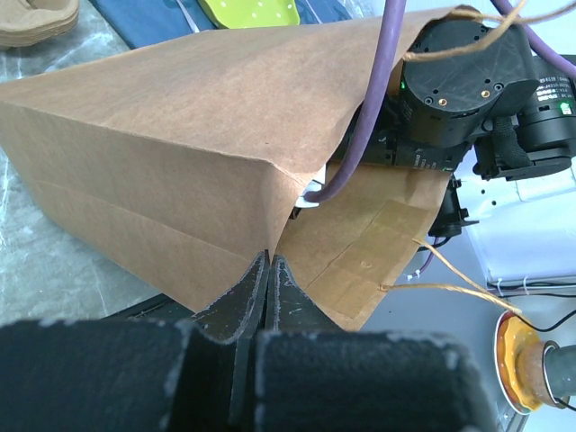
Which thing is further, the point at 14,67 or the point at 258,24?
the point at 258,24

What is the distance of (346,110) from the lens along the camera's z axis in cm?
14.9

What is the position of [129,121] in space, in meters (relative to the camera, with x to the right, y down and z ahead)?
(-0.077, -0.047, 0.171)

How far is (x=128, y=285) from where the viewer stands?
1.210 ft

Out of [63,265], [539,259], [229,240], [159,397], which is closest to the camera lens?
[159,397]

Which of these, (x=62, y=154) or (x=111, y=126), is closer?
(x=111, y=126)

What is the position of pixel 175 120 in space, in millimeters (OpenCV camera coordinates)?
(-52, -46, 164)

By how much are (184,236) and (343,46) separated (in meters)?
0.137

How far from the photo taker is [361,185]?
1.070 feet

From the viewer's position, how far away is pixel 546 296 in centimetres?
76.3

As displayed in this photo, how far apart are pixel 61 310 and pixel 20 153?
15.1 cm

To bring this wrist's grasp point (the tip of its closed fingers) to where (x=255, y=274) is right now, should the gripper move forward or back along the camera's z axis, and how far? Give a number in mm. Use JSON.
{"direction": "back", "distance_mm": 34}

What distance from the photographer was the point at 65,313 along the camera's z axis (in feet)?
1.082

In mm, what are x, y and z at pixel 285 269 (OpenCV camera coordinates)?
(0, 18, 122)

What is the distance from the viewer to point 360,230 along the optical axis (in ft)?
0.963

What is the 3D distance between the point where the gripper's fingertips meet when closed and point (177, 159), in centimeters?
6.0

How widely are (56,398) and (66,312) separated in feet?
1.192

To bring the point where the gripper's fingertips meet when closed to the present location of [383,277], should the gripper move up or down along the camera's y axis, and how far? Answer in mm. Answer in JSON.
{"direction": "down", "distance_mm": 24}

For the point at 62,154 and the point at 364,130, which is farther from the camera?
the point at 62,154

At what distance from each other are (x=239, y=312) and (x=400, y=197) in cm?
25.9

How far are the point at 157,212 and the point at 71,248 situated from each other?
0.217m

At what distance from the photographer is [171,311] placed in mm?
389

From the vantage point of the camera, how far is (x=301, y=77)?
0.178 metres

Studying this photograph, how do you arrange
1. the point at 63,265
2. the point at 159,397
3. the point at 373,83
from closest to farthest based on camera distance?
the point at 159,397
the point at 373,83
the point at 63,265

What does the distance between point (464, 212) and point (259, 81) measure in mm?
448

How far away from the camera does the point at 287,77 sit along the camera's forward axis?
0.180 metres

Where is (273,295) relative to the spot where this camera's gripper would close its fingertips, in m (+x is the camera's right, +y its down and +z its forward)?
(0.002, 0.004, -0.052)
